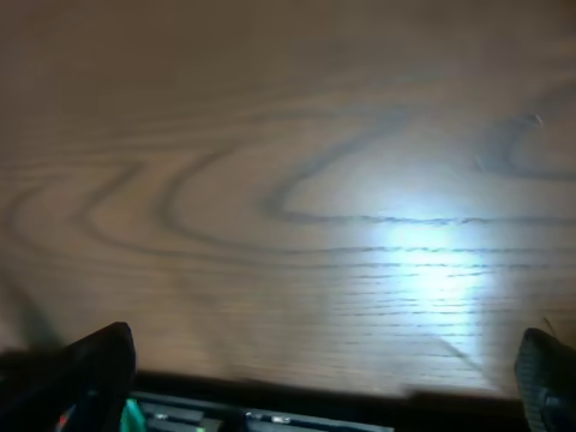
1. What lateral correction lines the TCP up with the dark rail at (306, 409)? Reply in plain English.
Looks like 1.6 cm to the left.
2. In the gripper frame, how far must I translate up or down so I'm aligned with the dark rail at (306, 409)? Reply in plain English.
I'd say 19.4 cm down.
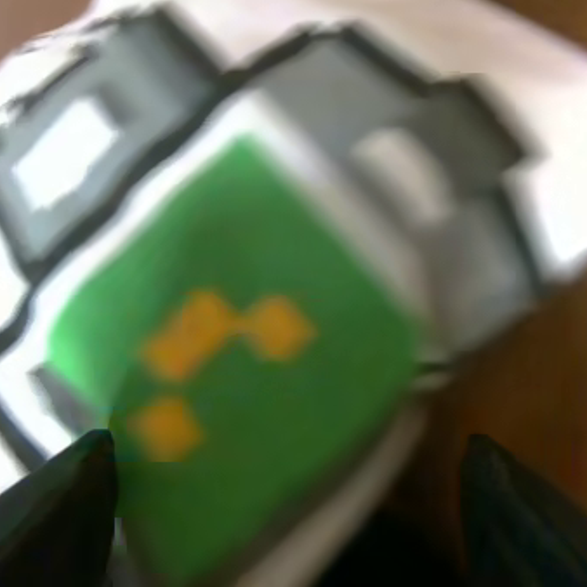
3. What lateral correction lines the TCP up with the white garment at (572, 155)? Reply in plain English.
Looks like 4.7 cm to the right.
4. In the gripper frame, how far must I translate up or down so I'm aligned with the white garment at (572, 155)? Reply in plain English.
I'd say 5.0 cm up.
